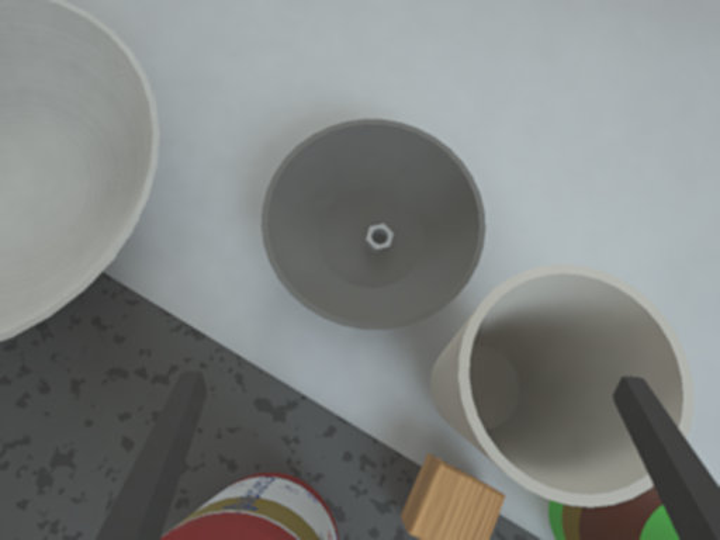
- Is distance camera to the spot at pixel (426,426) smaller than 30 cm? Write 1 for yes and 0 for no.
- 1
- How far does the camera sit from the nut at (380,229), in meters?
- about 0.255 m
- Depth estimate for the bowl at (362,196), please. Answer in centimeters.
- about 26.5 cm
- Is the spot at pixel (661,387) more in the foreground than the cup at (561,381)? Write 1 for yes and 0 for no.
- 1
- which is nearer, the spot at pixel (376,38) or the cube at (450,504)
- the cube at (450,504)
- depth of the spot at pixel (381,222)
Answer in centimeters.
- about 26.1 cm
